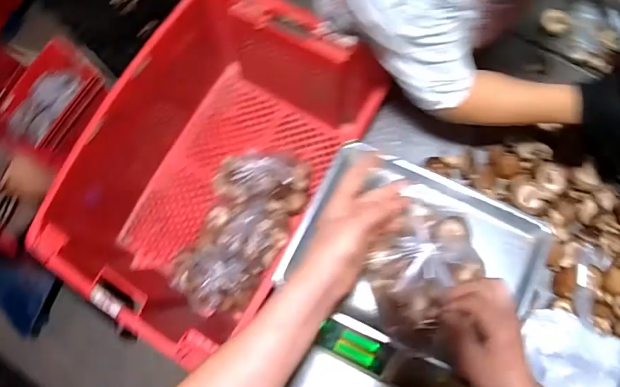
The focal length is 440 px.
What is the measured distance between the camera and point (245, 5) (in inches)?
29.75

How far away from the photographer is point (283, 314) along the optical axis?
398 mm

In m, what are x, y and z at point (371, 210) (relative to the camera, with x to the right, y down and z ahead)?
(0.064, 0.017, 0.452)

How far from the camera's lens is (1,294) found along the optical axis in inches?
63.23

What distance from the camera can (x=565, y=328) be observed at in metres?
0.550

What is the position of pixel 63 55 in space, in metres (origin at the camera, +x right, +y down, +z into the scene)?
(-1.063, -0.605, 1.591)

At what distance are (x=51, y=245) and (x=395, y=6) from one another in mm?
656

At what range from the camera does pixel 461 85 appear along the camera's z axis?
0.551 m

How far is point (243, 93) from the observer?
1036 mm

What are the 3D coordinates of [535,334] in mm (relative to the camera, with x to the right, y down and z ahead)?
(329, 202, 545)

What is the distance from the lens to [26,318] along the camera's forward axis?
1578mm

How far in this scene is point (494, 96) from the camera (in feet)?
1.741

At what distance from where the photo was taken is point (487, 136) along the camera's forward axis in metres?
0.701
